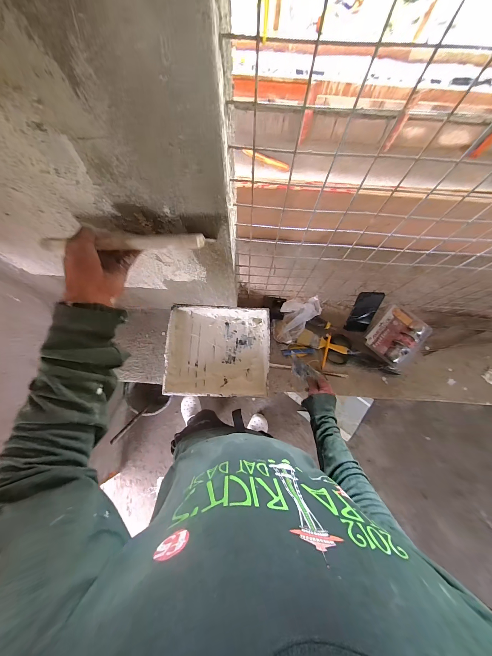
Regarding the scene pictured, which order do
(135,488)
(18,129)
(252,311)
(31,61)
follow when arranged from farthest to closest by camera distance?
(135,488) > (252,311) > (18,129) > (31,61)

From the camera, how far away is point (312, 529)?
9.33 inches

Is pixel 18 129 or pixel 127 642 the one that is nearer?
pixel 127 642

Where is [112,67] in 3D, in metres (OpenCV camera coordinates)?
(-0.113, -0.221, 0.212)

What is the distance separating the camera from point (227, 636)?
153 millimetres

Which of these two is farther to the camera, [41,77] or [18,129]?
[18,129]

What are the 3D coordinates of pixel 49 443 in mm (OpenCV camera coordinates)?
(-239, 141, 304)

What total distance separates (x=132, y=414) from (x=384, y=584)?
141.6 centimetres

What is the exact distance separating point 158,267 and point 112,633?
1.801 feet

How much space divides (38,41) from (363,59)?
7.304 feet

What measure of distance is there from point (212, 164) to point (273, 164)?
6.480 feet

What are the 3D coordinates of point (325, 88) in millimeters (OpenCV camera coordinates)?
(526, -1590, 1658)

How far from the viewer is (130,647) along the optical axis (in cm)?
15.1

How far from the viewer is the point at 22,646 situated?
0.153 m

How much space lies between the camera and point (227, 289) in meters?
0.691

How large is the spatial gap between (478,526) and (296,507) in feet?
6.024

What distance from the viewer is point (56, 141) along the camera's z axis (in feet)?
0.939

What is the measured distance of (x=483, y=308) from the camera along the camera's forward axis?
854mm

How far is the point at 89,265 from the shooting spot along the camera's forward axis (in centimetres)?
33.5

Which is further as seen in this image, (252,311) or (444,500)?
(444,500)

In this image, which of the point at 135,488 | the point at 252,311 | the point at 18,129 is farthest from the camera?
the point at 135,488

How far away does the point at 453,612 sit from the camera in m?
0.196

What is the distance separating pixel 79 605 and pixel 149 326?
0.744m
